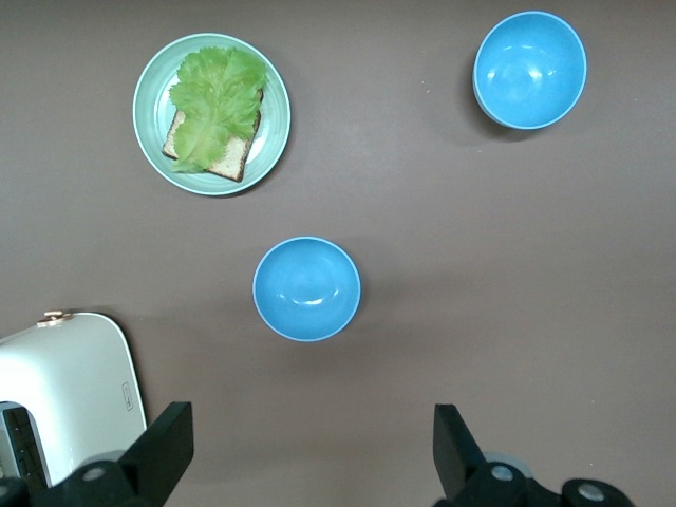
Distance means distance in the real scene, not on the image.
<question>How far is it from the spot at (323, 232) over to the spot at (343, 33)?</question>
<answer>0.261 m</answer>
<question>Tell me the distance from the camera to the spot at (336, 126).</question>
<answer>0.542 m</answer>
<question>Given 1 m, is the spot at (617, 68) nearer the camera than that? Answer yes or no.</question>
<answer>Yes</answer>
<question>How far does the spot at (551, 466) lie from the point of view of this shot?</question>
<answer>0.596 m</answer>
